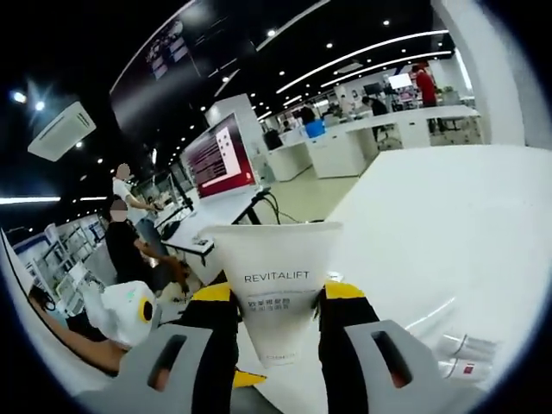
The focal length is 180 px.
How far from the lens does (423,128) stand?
1502 millimetres

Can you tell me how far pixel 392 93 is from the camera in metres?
3.53

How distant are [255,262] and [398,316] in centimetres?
29.8

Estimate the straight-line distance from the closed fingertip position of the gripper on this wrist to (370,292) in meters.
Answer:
0.26

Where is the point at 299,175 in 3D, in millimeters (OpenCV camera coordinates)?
(483, -618, 3960)

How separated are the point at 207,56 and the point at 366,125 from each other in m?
2.51

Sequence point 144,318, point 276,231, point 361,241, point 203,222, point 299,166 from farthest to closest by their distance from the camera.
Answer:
point 299,166
point 203,222
point 361,241
point 144,318
point 276,231

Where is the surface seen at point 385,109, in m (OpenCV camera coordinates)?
(2.285, -1.997, 2.979)

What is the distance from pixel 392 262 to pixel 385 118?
2.79 m

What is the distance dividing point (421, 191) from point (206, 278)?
1853 mm

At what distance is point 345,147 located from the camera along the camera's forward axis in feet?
8.37

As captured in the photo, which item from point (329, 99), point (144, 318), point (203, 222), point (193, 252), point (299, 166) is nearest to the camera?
point (144, 318)

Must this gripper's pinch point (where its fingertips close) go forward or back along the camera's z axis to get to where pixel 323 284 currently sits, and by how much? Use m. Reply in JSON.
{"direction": "back", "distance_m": 0.039}

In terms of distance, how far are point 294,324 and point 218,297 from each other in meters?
0.05

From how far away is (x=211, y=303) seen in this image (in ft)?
0.25

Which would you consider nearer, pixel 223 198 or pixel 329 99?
pixel 223 198

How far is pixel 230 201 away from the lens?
0.54 m

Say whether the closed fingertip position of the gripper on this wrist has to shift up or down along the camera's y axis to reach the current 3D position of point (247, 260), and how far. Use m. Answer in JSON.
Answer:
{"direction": "up", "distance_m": 0.030}

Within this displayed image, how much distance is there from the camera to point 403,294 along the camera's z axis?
241 mm

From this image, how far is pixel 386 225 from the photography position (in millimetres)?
424

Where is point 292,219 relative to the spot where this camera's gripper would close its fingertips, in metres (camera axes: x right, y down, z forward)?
(0.184, 0.149, 2.219)

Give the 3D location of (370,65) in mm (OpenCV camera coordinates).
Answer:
(2932, -4383, 3957)

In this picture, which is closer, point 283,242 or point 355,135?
point 283,242

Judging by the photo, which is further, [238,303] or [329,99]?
[329,99]

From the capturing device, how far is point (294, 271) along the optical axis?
3.18 inches

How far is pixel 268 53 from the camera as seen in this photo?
2856 mm

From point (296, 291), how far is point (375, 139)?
395.0cm
